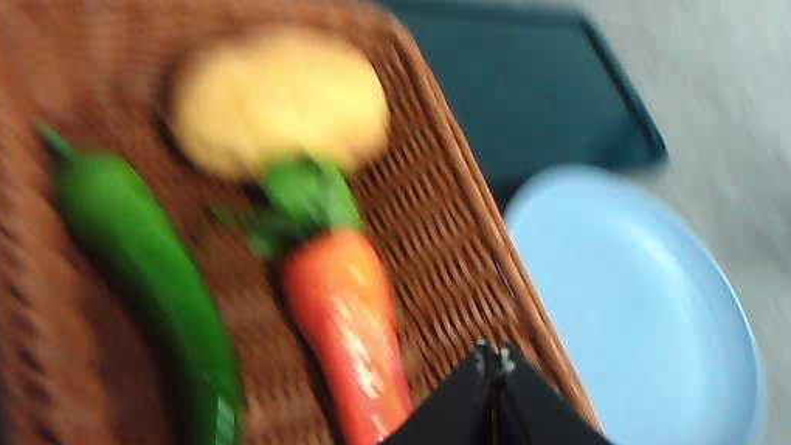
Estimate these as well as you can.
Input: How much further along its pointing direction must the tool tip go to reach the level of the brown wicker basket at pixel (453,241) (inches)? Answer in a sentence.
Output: Only counting the approach direction, the brown wicker basket at pixel (453,241) is forward of the fingertip plane by 7.6 inches.
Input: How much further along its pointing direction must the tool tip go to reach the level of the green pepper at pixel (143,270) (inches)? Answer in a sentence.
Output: Only counting the approach direction, the green pepper at pixel (143,270) is forward of the fingertip plane by 4.4 inches.
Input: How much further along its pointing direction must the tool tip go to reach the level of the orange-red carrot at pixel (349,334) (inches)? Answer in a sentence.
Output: Only counting the approach direction, the orange-red carrot at pixel (349,334) is forward of the fingertip plane by 5.1 inches.
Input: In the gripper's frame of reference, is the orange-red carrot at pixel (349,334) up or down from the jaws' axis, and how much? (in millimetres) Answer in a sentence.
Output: The up/down offset of the orange-red carrot at pixel (349,334) from the tool axis, in the tool frame, is 66 millimetres down.
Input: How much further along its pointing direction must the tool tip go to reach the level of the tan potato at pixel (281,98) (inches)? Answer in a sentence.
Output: Only counting the approach direction, the tan potato at pixel (281,98) is forward of the fingertip plane by 6.8 inches.
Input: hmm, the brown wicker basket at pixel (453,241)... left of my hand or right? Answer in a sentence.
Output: To line up with the brown wicker basket at pixel (453,241), the gripper must shift left.
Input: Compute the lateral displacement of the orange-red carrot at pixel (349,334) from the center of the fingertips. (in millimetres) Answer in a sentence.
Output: In the left-right direction, the orange-red carrot at pixel (349,334) is displaced from the claw by 57 millimetres to the left.
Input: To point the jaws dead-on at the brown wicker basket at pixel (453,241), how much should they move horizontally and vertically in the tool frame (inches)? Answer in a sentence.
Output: The in-plane displacement from the gripper axis to the brown wicker basket at pixel (453,241) amounts to 0.7 inches to the left and 2.0 inches down.
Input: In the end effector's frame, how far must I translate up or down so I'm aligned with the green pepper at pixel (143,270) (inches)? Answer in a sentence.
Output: The gripper's vertical error to the green pepper at pixel (143,270), expressed in its own frame, is 1.2 inches down.
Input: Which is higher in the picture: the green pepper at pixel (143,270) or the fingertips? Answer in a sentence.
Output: The green pepper at pixel (143,270) is higher in the picture.
